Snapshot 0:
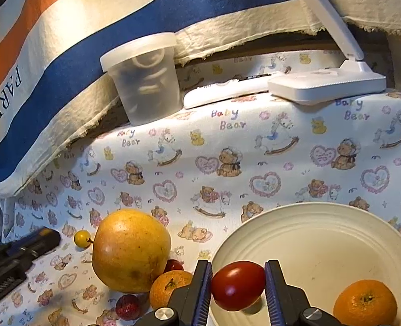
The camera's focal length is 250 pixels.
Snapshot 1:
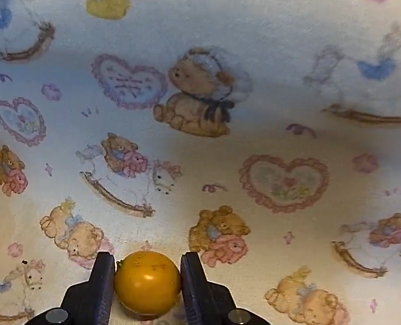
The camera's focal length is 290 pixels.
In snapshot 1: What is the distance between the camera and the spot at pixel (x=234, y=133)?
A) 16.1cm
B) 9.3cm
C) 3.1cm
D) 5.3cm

B

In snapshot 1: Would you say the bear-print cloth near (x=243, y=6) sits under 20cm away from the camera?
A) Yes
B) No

A

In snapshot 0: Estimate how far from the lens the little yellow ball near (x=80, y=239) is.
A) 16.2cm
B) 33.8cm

B

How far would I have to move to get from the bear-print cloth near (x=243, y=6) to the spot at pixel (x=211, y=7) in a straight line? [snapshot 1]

0.8cm

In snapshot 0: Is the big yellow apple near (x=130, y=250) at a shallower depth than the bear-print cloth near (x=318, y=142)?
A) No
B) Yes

B

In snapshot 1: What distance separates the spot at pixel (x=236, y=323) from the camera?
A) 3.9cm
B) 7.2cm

B

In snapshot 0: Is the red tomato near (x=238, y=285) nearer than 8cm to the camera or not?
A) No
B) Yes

A

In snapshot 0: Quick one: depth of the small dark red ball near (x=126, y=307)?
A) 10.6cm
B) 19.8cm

B

